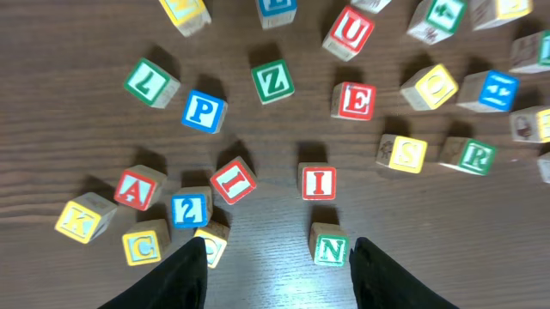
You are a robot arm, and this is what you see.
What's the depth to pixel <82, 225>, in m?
Roughly 0.242 m.
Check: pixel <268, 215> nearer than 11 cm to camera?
No.
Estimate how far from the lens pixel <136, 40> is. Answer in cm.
Roughly 25.5 cm.
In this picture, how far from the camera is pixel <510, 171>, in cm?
Roughly 29.1 cm.
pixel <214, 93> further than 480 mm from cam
No.
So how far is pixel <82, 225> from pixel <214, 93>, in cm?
Roughly 16.5 cm.
